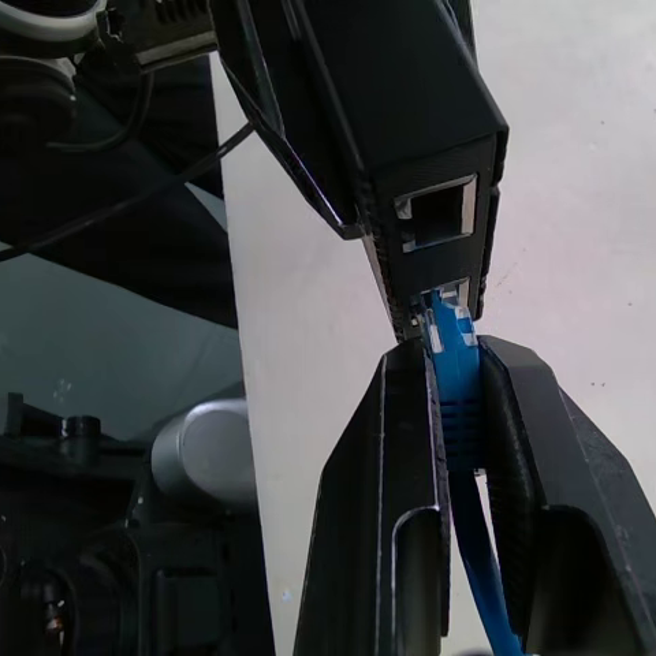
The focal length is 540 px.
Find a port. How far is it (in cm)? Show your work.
Pixel: (436, 215)
Endpoints: (401, 224), (475, 203)
Size in the image = sqrt((475 - 401)**2 + (224 - 203)**2) = 77 px
True size ~ 1.2 cm
Distance from the camera = focal length * true size / size in the image = 540 * 1.2 / 77 = 8.4 cm
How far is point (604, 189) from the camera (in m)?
0.24
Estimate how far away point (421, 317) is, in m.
0.10
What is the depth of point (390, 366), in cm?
8.1
